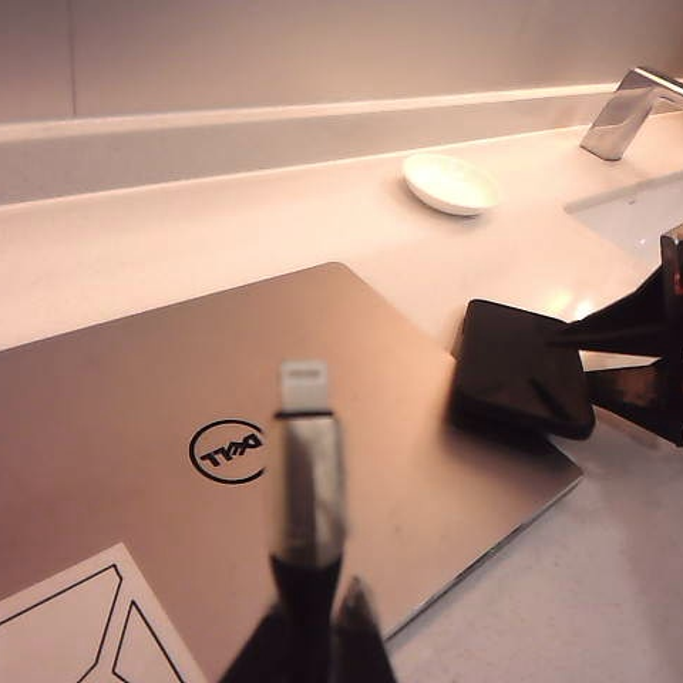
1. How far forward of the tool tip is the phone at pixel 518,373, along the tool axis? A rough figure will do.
28 cm
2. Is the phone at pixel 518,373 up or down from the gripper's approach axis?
down
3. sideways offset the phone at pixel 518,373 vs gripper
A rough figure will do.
9 cm right
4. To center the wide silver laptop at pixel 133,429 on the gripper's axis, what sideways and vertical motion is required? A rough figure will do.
11 cm left, 11 cm down
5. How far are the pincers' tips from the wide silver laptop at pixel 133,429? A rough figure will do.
25 cm
